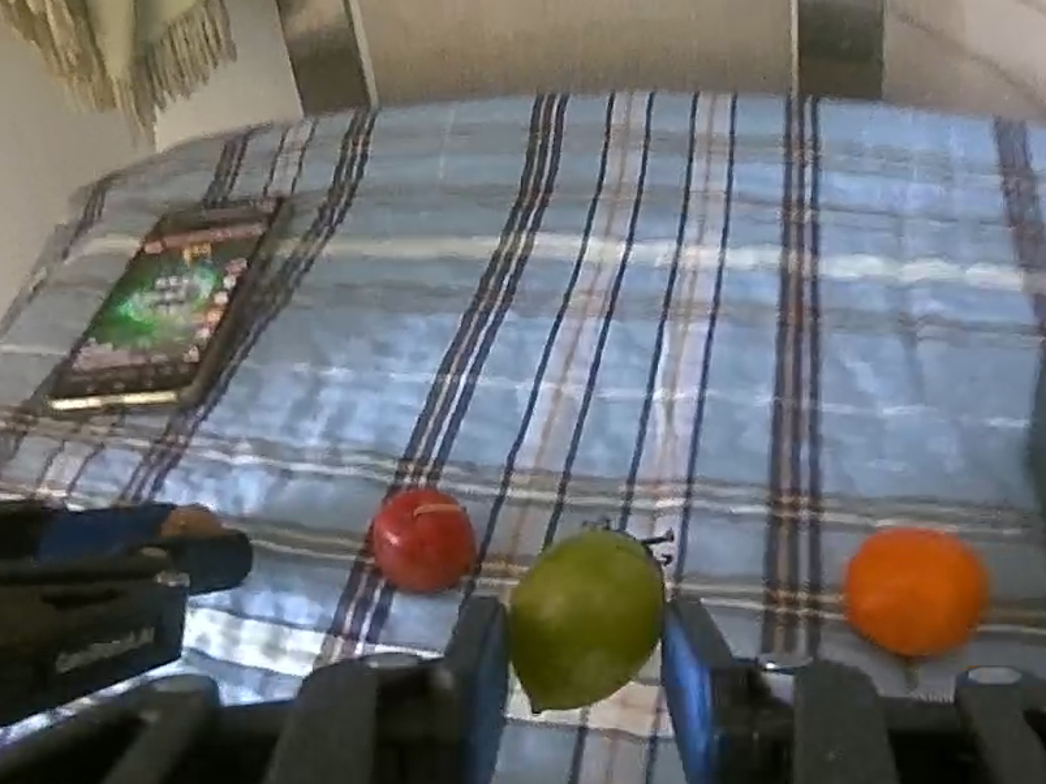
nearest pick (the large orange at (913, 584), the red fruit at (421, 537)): The large orange
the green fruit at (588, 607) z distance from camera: 14.2 cm
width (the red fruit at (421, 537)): 3.0 cm
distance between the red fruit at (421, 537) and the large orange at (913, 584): 13.8 cm
